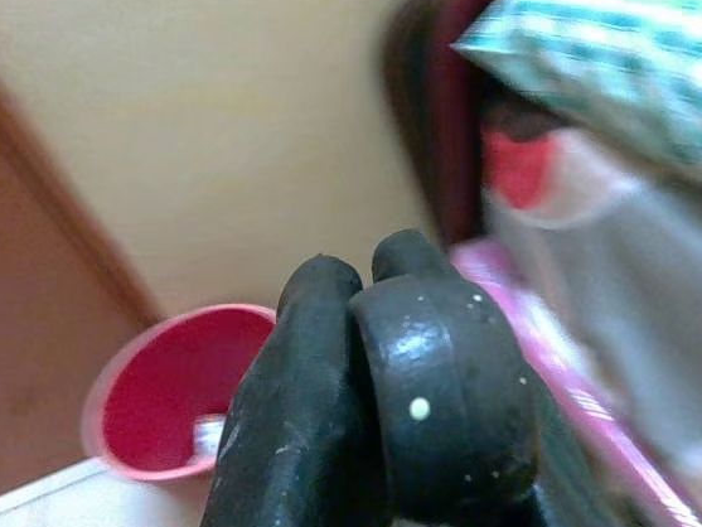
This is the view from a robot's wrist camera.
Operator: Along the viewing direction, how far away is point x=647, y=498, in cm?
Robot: 47.4 cm
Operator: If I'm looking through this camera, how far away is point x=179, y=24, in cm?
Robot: 55.3 cm
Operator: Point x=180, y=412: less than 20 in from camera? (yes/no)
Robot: no
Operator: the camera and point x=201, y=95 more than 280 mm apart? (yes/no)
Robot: yes
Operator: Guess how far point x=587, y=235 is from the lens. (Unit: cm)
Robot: 46.2 cm
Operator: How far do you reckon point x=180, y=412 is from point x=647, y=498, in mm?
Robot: 687 mm
